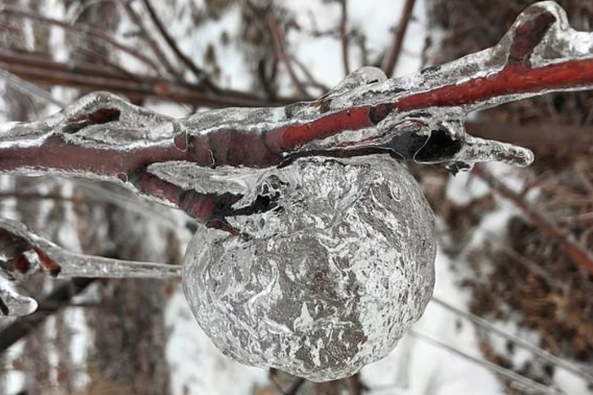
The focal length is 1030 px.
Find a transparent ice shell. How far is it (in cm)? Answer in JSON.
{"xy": [316, 270], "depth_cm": 29.9}
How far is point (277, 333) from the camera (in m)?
0.302
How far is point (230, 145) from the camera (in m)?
0.298
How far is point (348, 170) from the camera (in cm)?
30.4
